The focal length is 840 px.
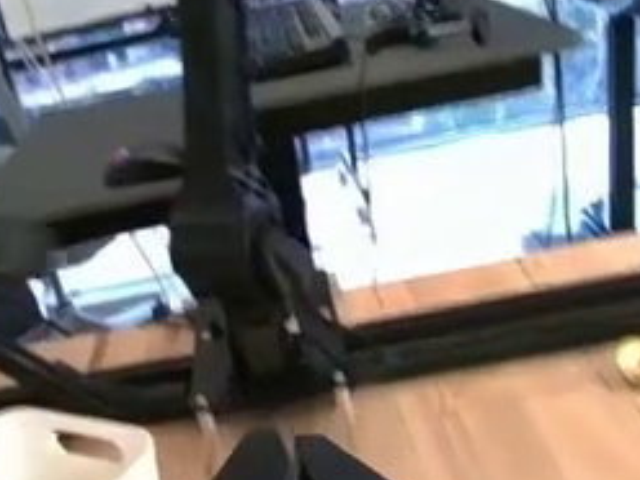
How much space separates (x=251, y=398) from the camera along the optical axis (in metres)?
0.646

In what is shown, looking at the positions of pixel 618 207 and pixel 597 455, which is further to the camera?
pixel 618 207

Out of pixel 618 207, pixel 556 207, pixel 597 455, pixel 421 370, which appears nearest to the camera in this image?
pixel 597 455

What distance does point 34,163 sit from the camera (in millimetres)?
1210

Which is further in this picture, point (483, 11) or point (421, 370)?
point (483, 11)

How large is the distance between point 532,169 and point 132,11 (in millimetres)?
1606

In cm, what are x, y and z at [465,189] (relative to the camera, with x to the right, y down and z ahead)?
(53.4, -18.1, 325.0)

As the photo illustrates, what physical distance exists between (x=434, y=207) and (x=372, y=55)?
2096 mm

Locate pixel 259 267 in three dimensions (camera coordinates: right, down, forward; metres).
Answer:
(-0.045, 0.020, 0.611)

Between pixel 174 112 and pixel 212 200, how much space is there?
2.486 ft

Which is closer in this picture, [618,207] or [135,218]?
[135,218]

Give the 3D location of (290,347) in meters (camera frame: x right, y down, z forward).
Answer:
(-0.024, 0.083, 0.646)

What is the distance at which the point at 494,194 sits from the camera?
314.7 centimetres

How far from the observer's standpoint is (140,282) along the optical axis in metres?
2.706

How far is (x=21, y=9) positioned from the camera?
2991mm

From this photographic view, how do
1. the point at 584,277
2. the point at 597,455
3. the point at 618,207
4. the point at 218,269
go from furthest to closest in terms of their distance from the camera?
the point at 618,207
the point at 584,277
the point at 218,269
the point at 597,455

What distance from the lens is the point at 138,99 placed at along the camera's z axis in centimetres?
143.4

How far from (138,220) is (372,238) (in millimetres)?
1987

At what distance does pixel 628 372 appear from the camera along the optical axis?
0.624 metres

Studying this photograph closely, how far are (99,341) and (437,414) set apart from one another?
0.349 meters

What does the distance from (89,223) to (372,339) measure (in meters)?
0.470

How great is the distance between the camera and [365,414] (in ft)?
2.056

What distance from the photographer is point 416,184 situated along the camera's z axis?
3389 millimetres
